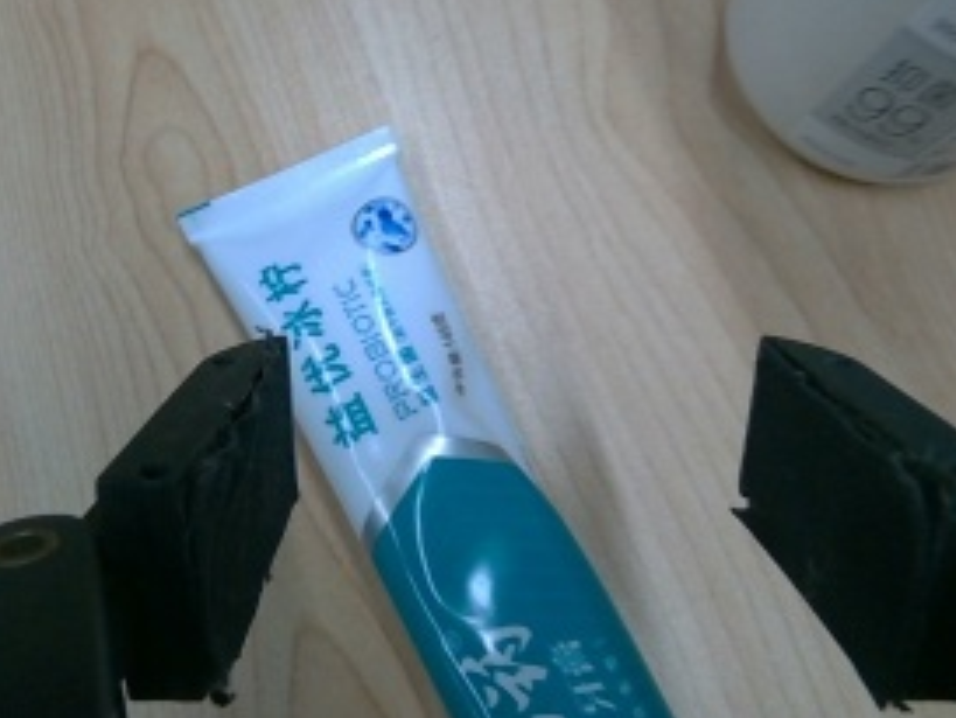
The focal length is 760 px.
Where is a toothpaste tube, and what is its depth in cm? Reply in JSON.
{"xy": [313, 243], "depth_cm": 14.6}
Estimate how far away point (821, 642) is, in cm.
14.7
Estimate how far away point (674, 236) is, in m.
0.16
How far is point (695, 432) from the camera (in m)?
0.15
